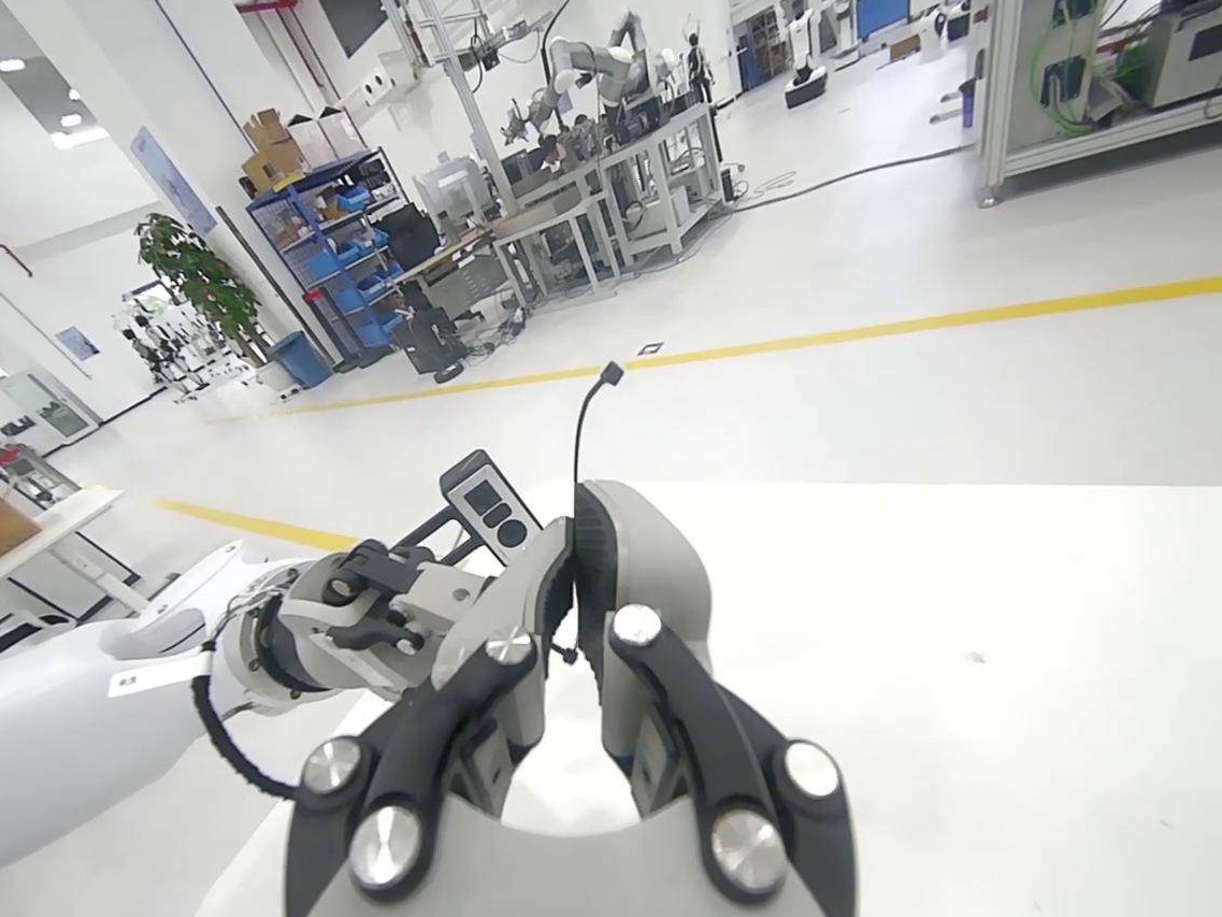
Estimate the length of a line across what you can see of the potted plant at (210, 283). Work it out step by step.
True size ≈ 53.0 cm
Edge pixels: (191, 303), (229, 265)
Size in pixels = sqrt((229 - 191)^2 + (303 - 265)^2) = 54 px
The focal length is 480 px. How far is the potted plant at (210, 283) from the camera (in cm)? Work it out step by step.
Depth = focal length * true size / size in pixels = 480 * 53.0 / 54 = 471.1 cm
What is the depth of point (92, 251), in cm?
516.1
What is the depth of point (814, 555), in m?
0.448
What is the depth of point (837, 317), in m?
2.163
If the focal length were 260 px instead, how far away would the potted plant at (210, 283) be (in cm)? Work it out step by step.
Depth = focal length * true size / size in pixels = 260 * 53.0 / 54 = 255.2 cm
